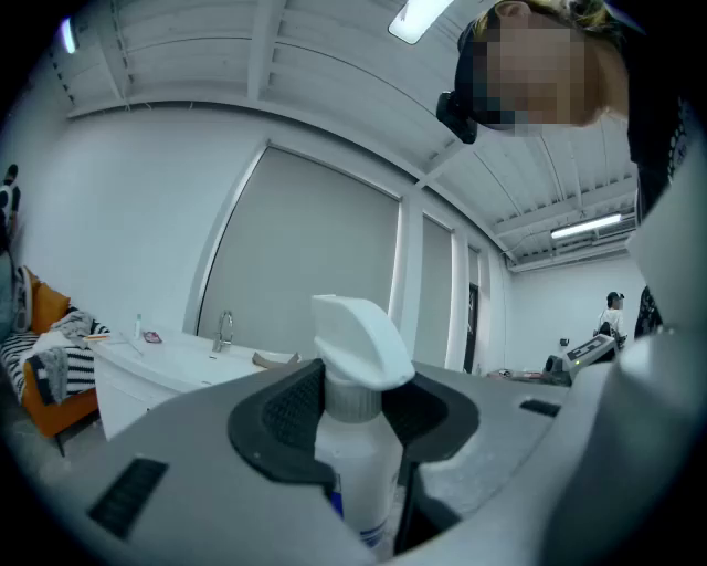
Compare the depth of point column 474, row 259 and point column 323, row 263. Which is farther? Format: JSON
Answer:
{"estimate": "point column 474, row 259"}
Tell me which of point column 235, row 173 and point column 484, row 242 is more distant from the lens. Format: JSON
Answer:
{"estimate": "point column 484, row 242"}
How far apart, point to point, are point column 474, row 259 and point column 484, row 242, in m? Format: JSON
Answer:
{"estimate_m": 0.35}
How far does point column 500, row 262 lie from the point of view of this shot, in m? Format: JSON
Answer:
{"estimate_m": 2.66}
